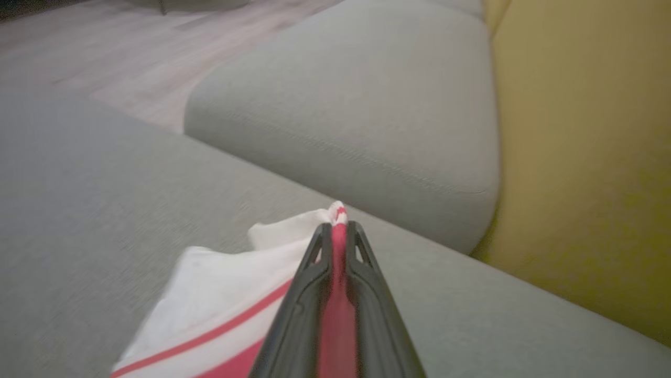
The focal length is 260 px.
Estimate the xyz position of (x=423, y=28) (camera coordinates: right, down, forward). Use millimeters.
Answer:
(247, -515, 719)

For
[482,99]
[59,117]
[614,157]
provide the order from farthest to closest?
[482,99] → [59,117] → [614,157]

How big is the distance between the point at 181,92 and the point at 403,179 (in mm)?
1051

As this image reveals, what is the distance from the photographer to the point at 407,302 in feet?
0.678

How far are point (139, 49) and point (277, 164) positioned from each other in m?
1.357

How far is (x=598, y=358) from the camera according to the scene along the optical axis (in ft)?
0.678

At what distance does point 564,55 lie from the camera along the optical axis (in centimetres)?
39.8

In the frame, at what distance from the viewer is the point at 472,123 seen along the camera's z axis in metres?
0.455

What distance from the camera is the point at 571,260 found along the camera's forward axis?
31.1cm

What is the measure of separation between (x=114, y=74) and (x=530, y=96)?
4.785ft

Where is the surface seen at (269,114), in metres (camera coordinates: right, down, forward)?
(-0.105, -0.151, 0.408)

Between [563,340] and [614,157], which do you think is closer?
[563,340]

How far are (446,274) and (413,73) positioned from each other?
1.415 ft

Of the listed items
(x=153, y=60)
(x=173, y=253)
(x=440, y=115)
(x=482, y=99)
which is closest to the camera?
(x=173, y=253)

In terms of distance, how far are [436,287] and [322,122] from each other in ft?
0.956

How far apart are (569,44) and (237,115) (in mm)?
546

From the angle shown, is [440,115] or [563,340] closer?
[563,340]

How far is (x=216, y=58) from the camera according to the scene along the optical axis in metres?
1.230

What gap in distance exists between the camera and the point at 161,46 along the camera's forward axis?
1243mm

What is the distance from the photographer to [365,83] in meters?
0.457

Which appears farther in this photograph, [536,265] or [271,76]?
[271,76]

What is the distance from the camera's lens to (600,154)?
0.868 ft

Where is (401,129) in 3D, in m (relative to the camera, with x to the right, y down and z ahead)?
(0.102, -0.125, 0.403)
